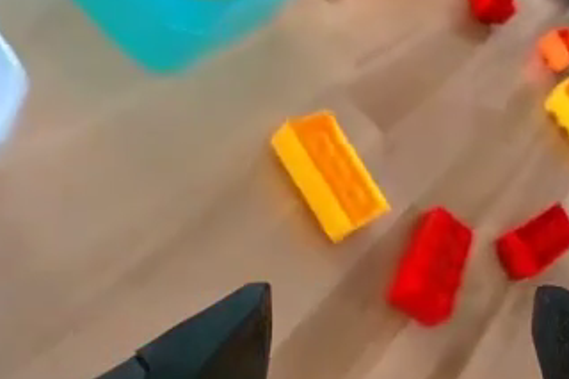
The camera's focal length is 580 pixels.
- Which way could the yellow-orange block at 319,157 slide in the image and risk hitting the orange-red block at 431,271, right or left?
- Right
- Which way does the orange-red block at 431,271 slide in the picture if it's pulled toward the yellow-orange block at 319,157, right or left?
- Left
- If the photo is revealed on screen with a downward wipe, which of the orange-red block at 431,271 or the yellow-orange block at 319,157 shows up first?
- The yellow-orange block
